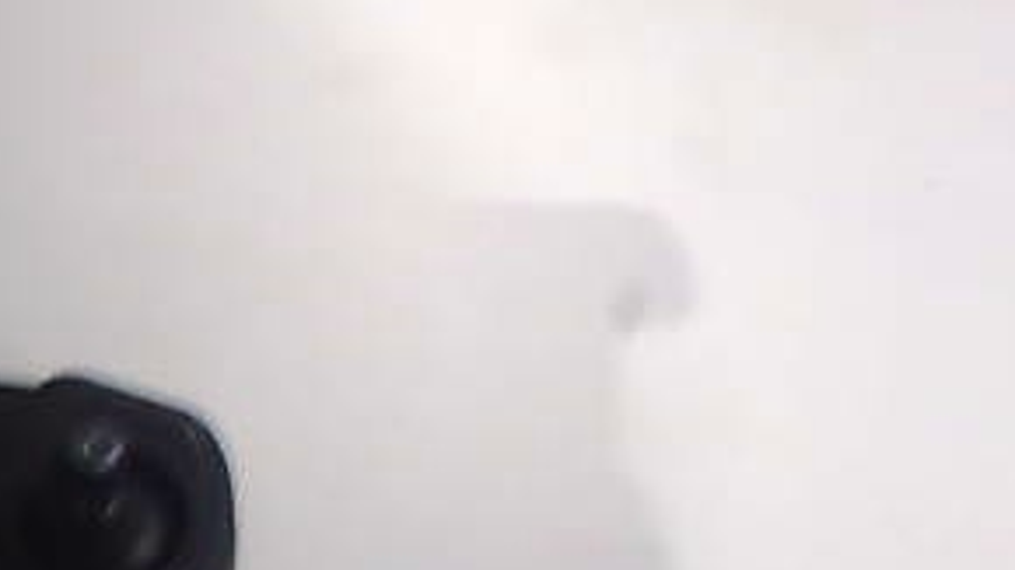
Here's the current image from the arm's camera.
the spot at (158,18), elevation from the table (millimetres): 0
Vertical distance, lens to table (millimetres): 251
